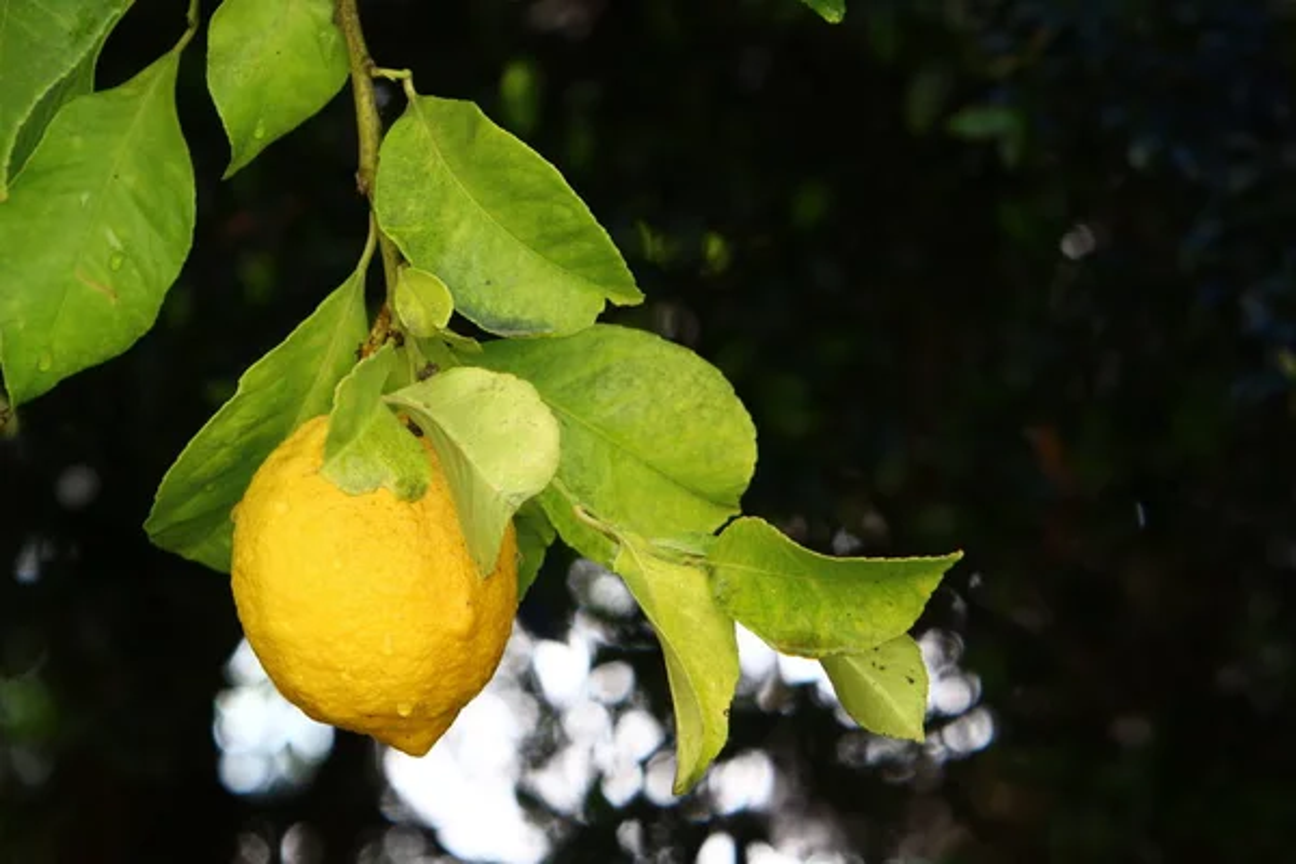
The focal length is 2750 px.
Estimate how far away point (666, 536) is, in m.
0.628
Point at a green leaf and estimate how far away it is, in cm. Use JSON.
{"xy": [255, 426], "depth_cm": 64.5}
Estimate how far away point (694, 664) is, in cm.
59.5
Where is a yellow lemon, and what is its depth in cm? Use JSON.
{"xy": [368, 599], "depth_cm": 61.3}
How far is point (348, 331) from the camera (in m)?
0.652
